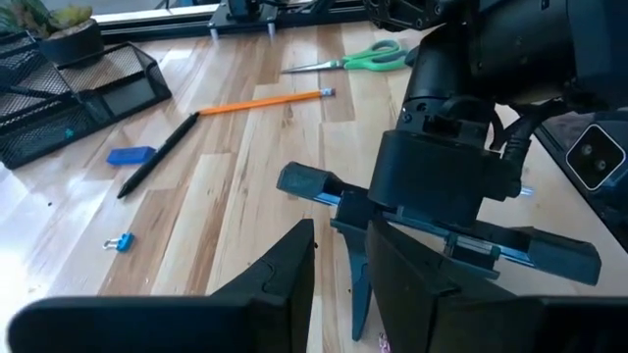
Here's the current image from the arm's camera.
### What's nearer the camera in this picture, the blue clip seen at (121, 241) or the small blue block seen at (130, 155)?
The blue clip

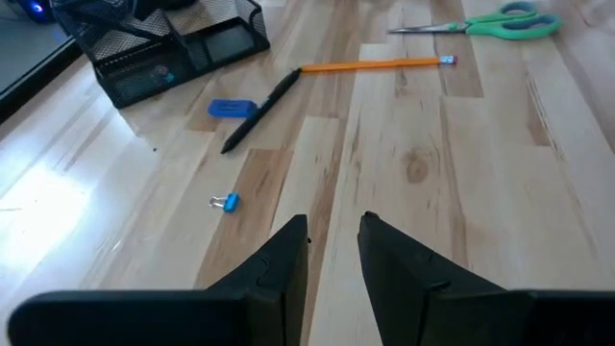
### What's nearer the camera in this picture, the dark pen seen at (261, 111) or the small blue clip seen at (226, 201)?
The small blue clip

